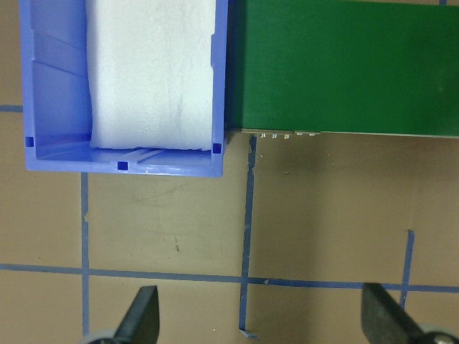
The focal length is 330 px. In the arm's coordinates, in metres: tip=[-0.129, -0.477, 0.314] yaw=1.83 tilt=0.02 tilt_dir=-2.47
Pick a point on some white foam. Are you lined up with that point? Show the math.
White foam: pixel (150, 72)
Spot straight below the gripper: (243, 191)
Offset right in the image ≈ -0.115 m
Offset up in the image ≈ 0.162 m
Image right, in the arm's axes = (cos(yaw), sin(yaw)) = (cos(1.83), sin(1.83)) = (-0.256, 0.967)
Image up, in the arm's axes = (-sin(yaw), cos(yaw)) = (-0.967, -0.256)
Move = offset right × image right + offset up × image up = -0.115 × (-0.256, 0.967) + 0.162 × (-0.967, -0.256) = (-0.127, -0.153) m
New position = tip + move = (-0.129, -0.477) + (-0.127, -0.153) = (-0.256, -0.630) m
Length of the move = √((-0.127)² + (-0.153)²) = 0.199 m
Lined up (within 0.02 m)? 0.199 ≥ 0.02, so no
